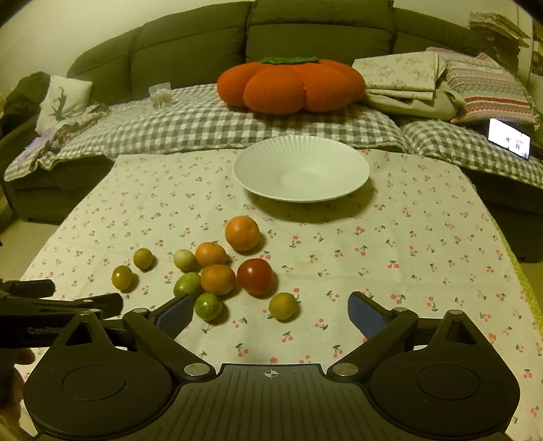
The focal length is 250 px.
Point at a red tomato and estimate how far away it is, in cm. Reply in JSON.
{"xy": [255, 275], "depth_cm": 25.1}
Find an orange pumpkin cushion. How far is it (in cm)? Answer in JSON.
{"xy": [292, 87], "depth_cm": 44.3}
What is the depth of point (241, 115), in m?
0.518
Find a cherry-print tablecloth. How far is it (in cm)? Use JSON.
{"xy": [424, 244], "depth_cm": 29.1}
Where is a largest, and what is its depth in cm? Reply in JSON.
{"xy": [242, 232], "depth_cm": 29.1}
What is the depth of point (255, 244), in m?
0.300
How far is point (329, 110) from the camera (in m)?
0.485
